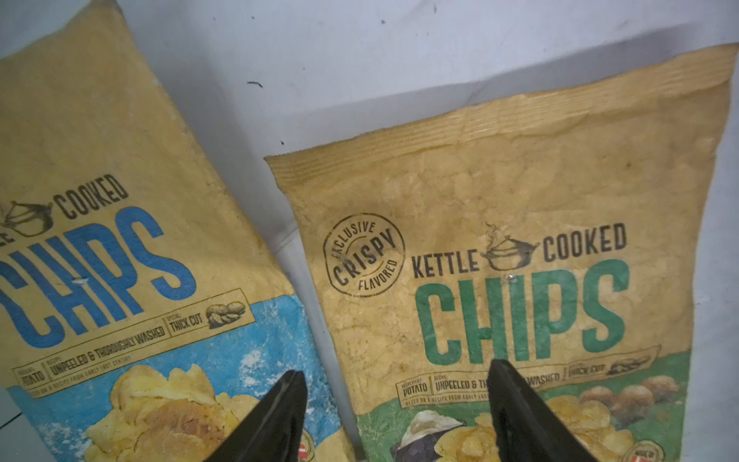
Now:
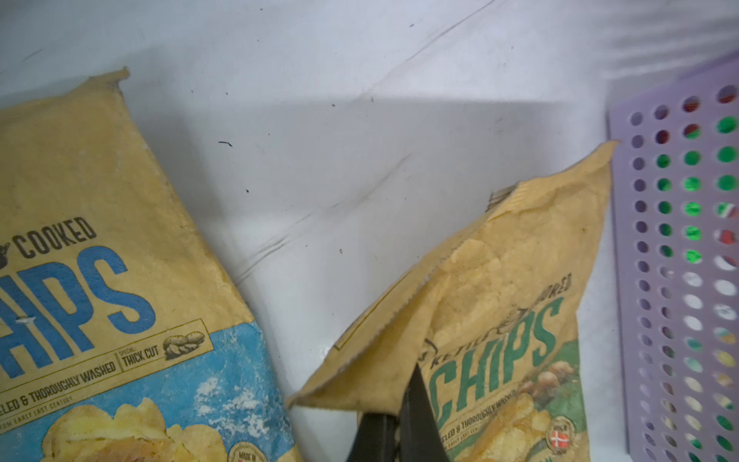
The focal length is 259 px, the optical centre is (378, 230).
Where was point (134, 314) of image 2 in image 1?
[175, 280]
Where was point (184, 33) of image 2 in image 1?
out of view
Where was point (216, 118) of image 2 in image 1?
[243, 51]
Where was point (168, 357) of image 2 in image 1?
[211, 326]
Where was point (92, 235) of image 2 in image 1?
[124, 194]
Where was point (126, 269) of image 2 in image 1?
[162, 233]
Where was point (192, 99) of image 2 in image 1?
[215, 29]
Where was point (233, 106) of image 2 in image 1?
[261, 34]
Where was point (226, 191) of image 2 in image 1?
[259, 144]
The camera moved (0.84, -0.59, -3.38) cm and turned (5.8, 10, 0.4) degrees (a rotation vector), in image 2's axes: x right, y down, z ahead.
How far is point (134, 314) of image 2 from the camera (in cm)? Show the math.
Same point in image 1: (175, 280)
Lens distortion: small
With the camera's turn undone = (175, 280) rotated by (-5.8, -10, -0.4) degrees = (82, 322)
Shift in x = 82 - 134 = -52 px
Pixels from centre = 82 - 378 = -296 px
Depth = (focal length * move right - pixels from centre * move ahead) / shift = (259 * 0.84 - (-296) * (-3.38)) / (-52) = (217.56 - 1000.48) / (-52) = -782.92 / (-52) = 15.1 cm
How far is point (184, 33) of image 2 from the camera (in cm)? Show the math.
Same point in image 1: out of view, so can't triangulate
Depth ≈ 14.6 cm
